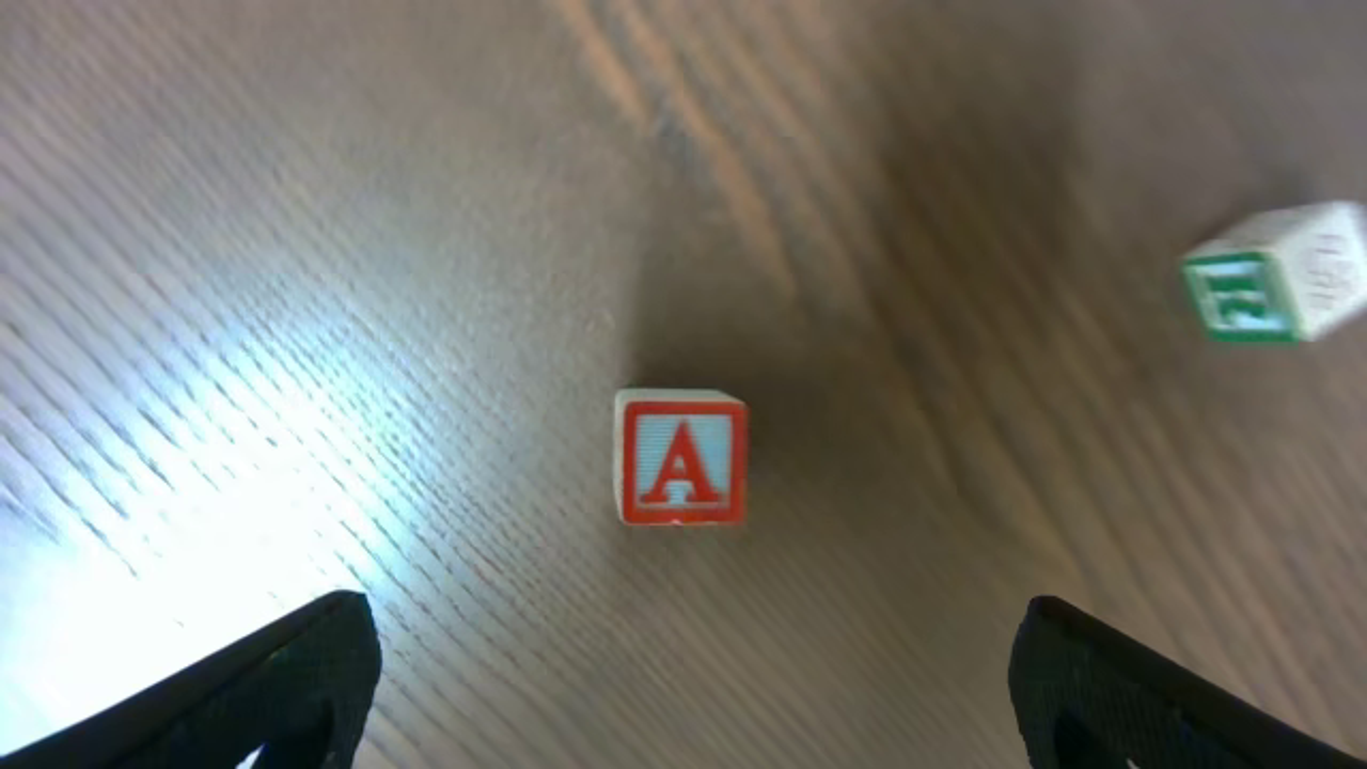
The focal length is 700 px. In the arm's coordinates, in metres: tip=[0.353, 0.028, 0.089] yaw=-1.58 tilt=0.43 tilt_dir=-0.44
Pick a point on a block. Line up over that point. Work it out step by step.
Block: pixel (680, 436)
Where the gripper would land: (628, 506)
Offset right in the picture: about 0.012 m
Offset up in the picture: about 0.016 m
Picture right, in the arm's axes = (cos(yaw), sin(yaw)) = (cos(-1.58), sin(-1.58)) = (-0.009, -1.000)
Picture up, in the arm's axes = (-sin(yaw), cos(yaw)) = (1.000, -0.009)
Move = offset right * picture right + offset up * picture up = 0.012 * (-0.009, -1.000) + 0.016 * (1.000, -0.009) = (0.016, -0.012) m
Goal = tip + move = (0.353, 0.028) + (0.016, -0.012) = (0.369, 0.016) m
Length of the move = sqrt(0.016^2 + (-0.012)^2) = 0.02000 m
Lined up before moving (within 0.02 m)? 0.02000 >= 0.02, so no
